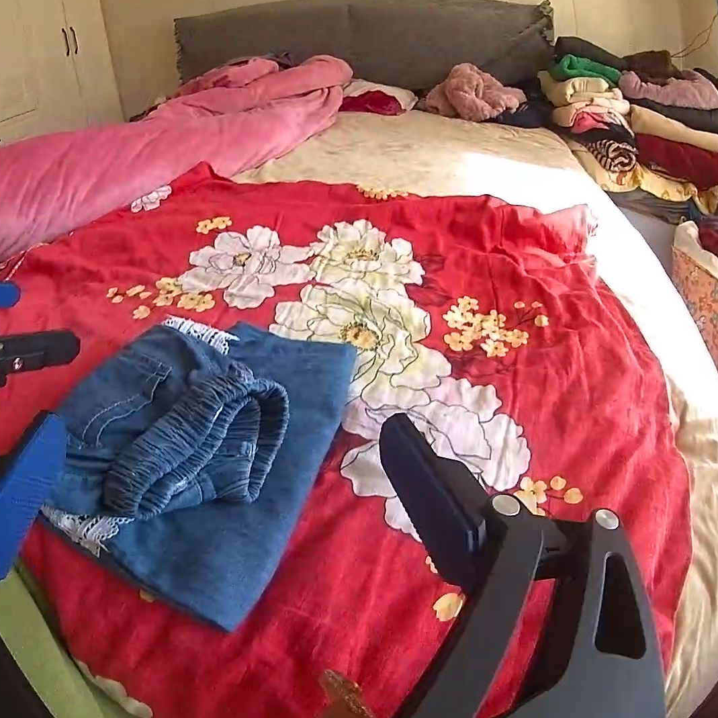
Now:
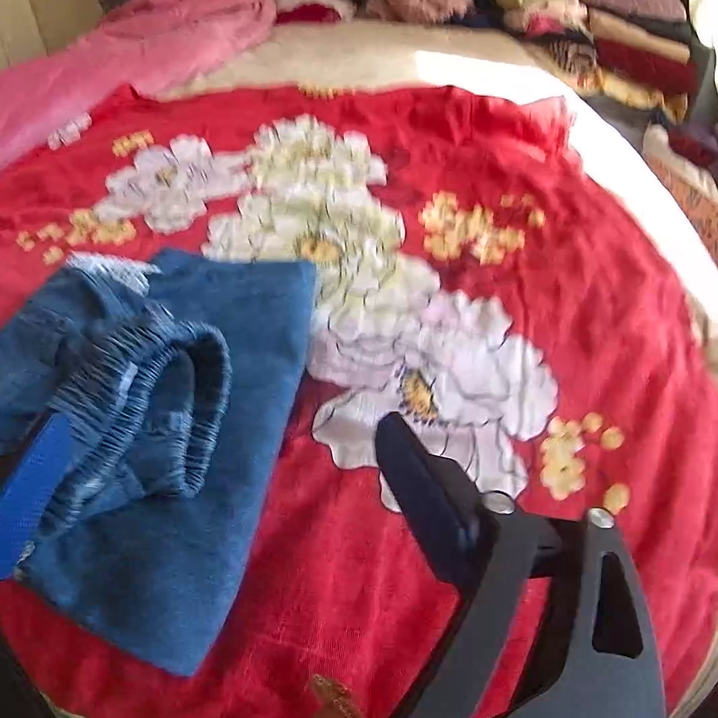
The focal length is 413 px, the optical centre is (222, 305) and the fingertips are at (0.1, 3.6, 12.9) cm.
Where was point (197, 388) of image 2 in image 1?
[261, 428]
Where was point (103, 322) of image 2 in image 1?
[197, 372]
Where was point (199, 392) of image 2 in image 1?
[263, 431]
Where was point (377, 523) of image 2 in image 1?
[380, 536]
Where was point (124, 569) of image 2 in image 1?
[190, 549]
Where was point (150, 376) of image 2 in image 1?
[231, 414]
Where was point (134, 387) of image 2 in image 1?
[219, 420]
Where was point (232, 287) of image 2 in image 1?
[292, 360]
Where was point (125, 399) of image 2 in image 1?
[211, 427]
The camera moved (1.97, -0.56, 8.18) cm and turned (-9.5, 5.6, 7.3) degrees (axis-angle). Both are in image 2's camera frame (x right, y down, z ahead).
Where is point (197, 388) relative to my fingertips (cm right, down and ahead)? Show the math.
In image 1: (261, 428)
Lens distortion: too large to triangulate
Depth by eye: about 19.8 cm
Right of the camera = (x - centre x) * depth / focal length = (197 - 222) * 19.8 / 413 = -1.2 cm
Down from the camera = (y - centre y) * depth / focal length = (388 - 305) * 19.8 / 413 = 4.0 cm
Offset = (right, down, depth) - fingertips = (-1.2, 4.0, 19.8) - (0.1, 3.6, 12.9) = (-1.3, 0.4, 6.9) cm
Would closing now pinch that exact spot? no
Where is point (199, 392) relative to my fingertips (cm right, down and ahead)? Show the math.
In image 1: (263, 431)
Lens distortion: too large to triangulate
Depth by eye: about 19.7 cm
Right of the camera = (x - centre x) * depth / focal length = (199 - 222) * 19.7 / 413 = -1.1 cm
Down from the camera = (y - centre y) * depth / focal length = (392 - 305) * 19.7 / 413 = 4.1 cm
Offset = (right, down, depth) - fingertips = (-1.1, 4.1, 19.7) - (0.1, 3.6, 12.9) = (-1.2, 0.5, 6.8) cm
Would closing now pinch that exact spot? no
